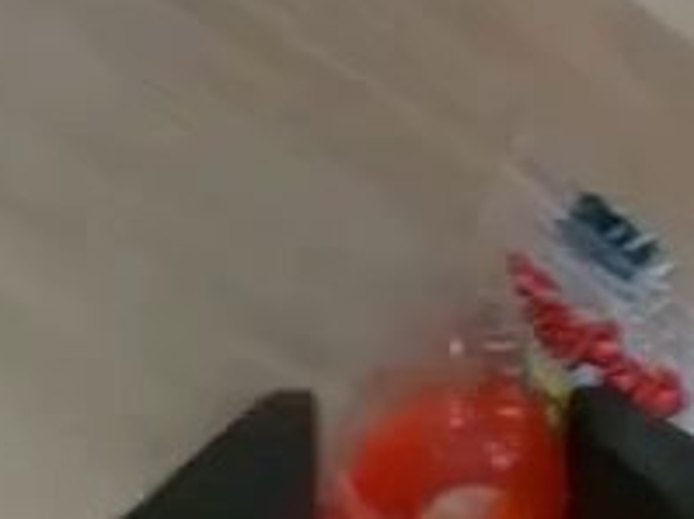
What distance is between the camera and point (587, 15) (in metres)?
0.095

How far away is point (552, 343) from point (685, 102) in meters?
0.025

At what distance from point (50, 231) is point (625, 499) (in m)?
0.054

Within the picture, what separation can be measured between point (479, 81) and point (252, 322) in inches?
1.18

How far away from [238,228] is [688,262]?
0.041m

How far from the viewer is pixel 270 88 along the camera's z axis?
96mm

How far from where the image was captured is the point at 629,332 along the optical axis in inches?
4.21

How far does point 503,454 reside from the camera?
10.1 cm

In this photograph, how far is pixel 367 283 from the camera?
0.341ft

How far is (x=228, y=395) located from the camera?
0.353ft

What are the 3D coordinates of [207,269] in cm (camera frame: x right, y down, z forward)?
(-1.2, 0.1, 10.3)

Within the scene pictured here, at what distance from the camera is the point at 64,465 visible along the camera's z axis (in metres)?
0.110

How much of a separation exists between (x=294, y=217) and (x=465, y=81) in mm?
19

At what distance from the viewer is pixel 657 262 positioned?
10.4 centimetres

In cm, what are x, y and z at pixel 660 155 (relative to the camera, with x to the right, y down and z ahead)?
(2.8, -0.9, 10.0)

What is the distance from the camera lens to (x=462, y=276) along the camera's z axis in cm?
10.4

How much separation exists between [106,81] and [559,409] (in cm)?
5.0

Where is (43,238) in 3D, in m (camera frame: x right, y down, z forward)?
(-0.027, -0.002, 0.101)
